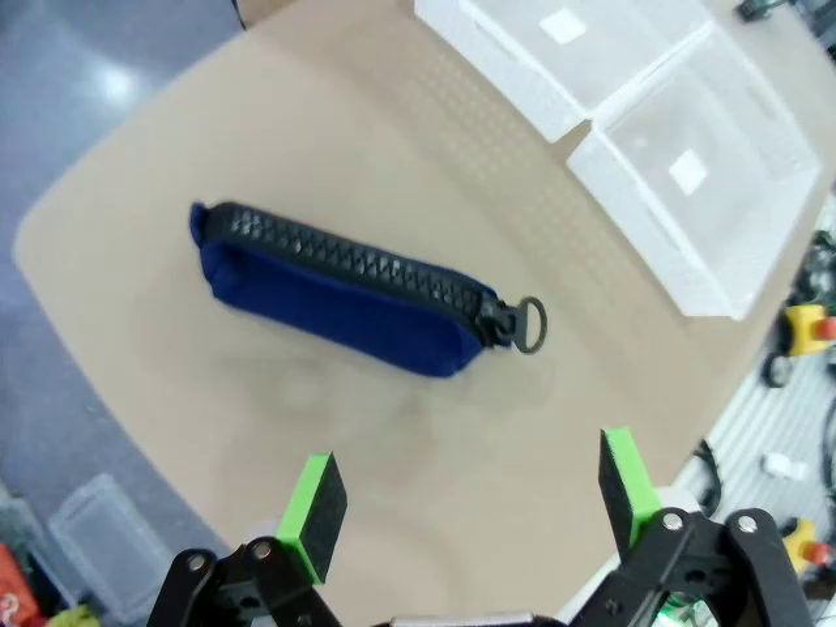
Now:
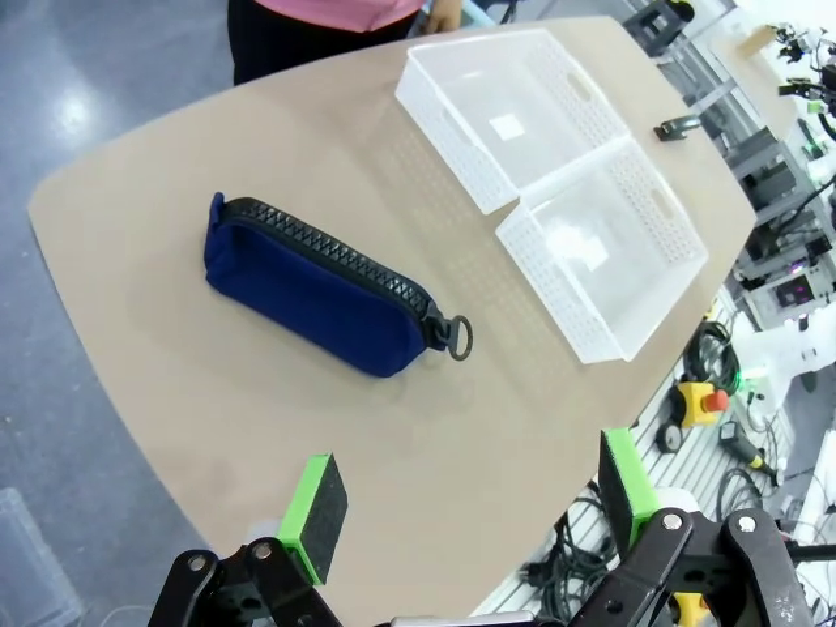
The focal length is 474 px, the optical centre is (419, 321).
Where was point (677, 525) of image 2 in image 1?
on the gripper
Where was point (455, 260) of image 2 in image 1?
[519, 209]
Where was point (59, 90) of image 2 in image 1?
[76, 77]
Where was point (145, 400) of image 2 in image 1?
[175, 442]
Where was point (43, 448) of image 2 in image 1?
hidden
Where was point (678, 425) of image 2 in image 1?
[786, 354]
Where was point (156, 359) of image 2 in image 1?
[178, 396]
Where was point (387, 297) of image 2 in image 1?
[423, 303]
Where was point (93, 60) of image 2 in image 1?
[107, 34]
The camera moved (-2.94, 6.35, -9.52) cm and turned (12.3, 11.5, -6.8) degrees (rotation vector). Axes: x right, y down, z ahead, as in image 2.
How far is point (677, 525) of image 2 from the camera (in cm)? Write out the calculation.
Same point in image 1: it moves with the camera, so can't triangulate
Estimated depth ≈ 8.2 cm
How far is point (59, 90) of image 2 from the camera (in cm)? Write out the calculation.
Same point in image 1: (76, 77)
Lens distortion: too large to triangulate
Estimated depth ≈ 120.2 cm
